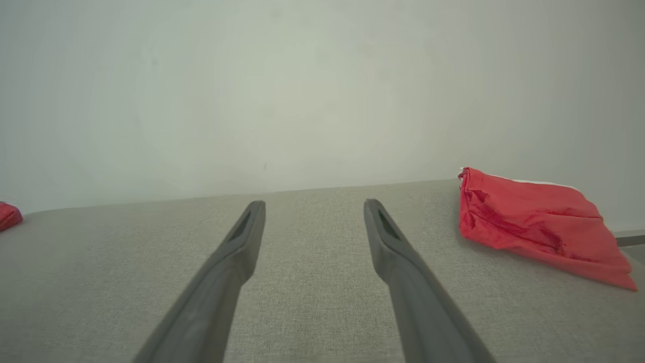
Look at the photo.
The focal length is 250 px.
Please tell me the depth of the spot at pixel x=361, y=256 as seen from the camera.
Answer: 27.3 cm
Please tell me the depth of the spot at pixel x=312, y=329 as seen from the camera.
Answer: 20.7 cm
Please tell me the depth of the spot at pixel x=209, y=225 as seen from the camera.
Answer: 35.6 cm
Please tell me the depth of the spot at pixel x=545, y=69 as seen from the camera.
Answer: 47.9 cm
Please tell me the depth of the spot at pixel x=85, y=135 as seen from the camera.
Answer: 57.2 cm
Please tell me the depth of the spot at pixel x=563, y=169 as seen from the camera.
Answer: 56.5 cm
